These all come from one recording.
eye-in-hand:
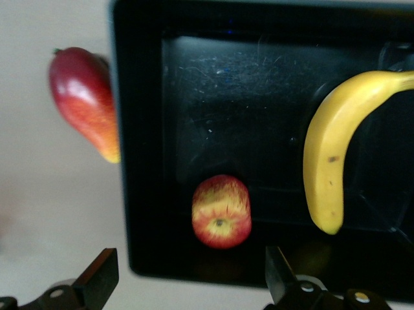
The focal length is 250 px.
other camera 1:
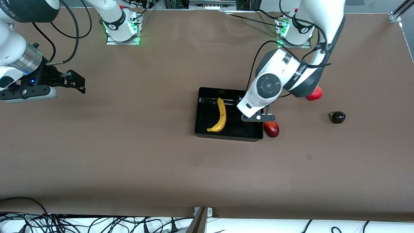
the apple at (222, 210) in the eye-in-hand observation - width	0.061 m
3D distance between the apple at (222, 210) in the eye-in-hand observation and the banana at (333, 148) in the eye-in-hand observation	0.127 m
